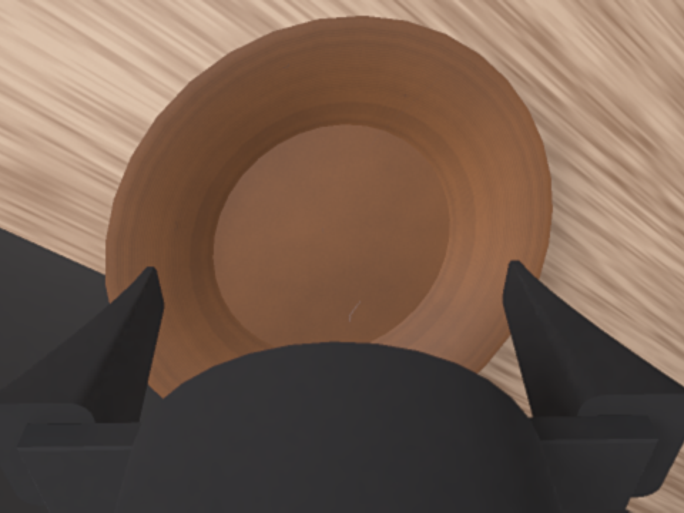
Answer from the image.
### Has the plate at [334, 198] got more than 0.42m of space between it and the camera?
nope

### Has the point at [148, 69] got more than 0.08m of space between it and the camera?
yep

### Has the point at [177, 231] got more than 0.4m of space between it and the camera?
nope

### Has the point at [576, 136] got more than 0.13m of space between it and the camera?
yep

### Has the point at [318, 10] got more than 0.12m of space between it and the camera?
yep

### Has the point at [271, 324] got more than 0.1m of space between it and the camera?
yep

